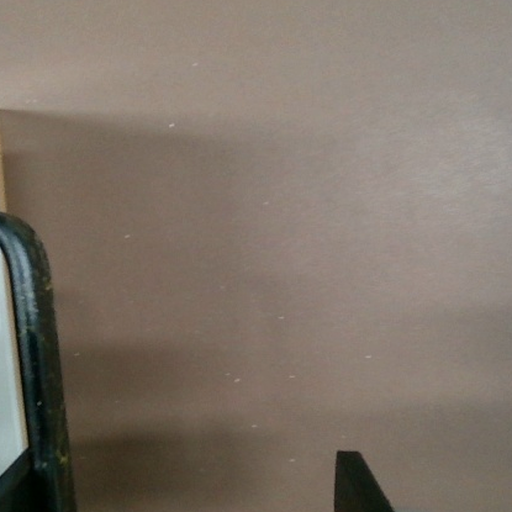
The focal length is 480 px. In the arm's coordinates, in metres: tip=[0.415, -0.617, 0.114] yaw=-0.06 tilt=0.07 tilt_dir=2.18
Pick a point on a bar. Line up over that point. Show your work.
Bar: pixel (38, 367)
Going straight down, the gripper lands at: (217, 395)
Offset right in the image ≈ -0.036 m
Offset up in the image ≈ 0.046 m
Image right, in the arm's axes = (cos(yaw), sin(yaw)) = (cos(-0.06), sin(-0.06)) = (0.998, -0.060)
Image up, in the arm's axes = (-sin(yaw), cos(yaw)) = (0.060, 0.998)
Move = offset right × image right + offset up × image up = -0.036 × (0.998, -0.060) + 0.046 × (0.060, 0.998) = (-0.033, 0.048) m
Target = tip + move = (0.415, -0.617) + (-0.033, 0.048) = (0.382, -0.569) m
Distance to move = √((-0.033)² + 0.048²) = 0.058 m
Lined up before moving (within 0.02 m)? 0.058 ≥ 0.02, so no
